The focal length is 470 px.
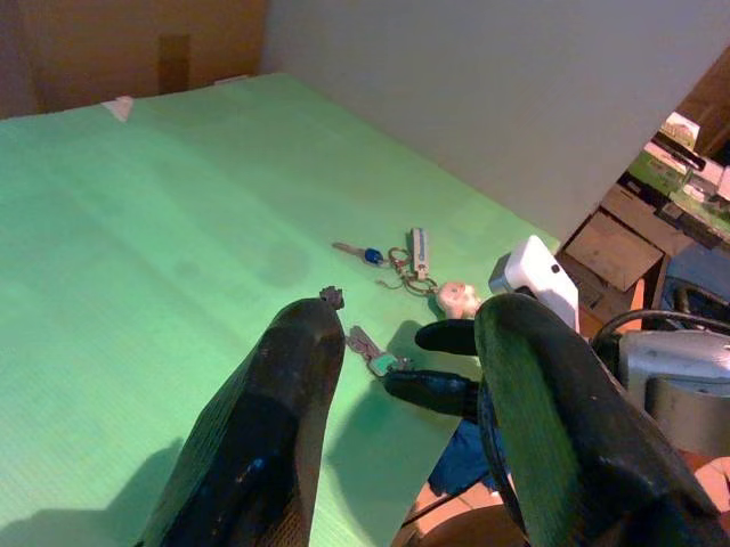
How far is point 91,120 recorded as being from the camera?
453mm

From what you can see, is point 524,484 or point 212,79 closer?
point 524,484

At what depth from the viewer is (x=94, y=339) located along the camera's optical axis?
28.8 centimetres

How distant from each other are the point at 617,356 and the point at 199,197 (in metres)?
0.358

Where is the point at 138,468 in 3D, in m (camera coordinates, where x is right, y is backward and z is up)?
(-0.123, -0.242, -0.100)

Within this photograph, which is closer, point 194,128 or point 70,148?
point 70,148

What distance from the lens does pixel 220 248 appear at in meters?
0.382

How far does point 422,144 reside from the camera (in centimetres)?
62.7

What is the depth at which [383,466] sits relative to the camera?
287 mm

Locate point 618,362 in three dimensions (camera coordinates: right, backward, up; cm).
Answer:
(15.4, -28.8, -5.3)

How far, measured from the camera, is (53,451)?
9.27 inches

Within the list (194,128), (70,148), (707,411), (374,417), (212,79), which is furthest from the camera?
(212,79)

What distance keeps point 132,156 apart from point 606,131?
0.495 meters

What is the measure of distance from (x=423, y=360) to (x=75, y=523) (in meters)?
0.237

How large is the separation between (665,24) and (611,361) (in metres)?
0.356

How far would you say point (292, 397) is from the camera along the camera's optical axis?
2.59 inches

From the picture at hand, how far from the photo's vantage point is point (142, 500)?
0.763 ft

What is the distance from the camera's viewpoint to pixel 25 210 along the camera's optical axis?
34.8 centimetres

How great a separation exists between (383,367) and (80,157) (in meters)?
0.327

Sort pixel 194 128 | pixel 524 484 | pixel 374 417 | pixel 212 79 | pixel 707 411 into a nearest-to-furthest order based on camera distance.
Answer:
pixel 524 484, pixel 707 411, pixel 374 417, pixel 194 128, pixel 212 79

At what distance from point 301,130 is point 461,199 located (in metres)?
0.215

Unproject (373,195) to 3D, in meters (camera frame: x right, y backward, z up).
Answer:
(0.002, -0.510, 0.091)

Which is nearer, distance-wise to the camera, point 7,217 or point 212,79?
point 7,217
